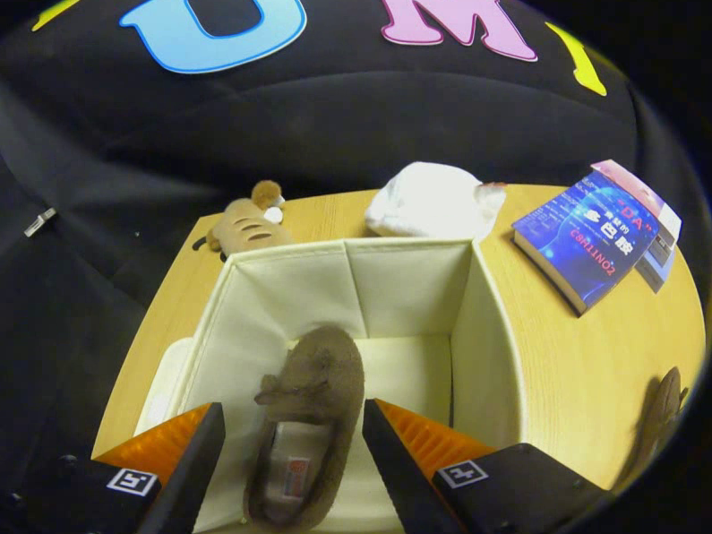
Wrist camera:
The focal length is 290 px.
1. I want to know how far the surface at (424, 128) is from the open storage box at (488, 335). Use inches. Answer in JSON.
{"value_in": 18.7}
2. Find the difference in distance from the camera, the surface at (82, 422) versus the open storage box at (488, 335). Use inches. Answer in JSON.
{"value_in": 8.7}
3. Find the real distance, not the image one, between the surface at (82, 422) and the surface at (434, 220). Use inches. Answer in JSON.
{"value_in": 36.1}
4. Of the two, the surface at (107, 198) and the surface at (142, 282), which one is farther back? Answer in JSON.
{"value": "surface at (142, 282)"}
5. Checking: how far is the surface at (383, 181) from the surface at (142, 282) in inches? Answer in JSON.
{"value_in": 27.1}
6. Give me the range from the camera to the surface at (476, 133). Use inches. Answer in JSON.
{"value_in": 19.5}
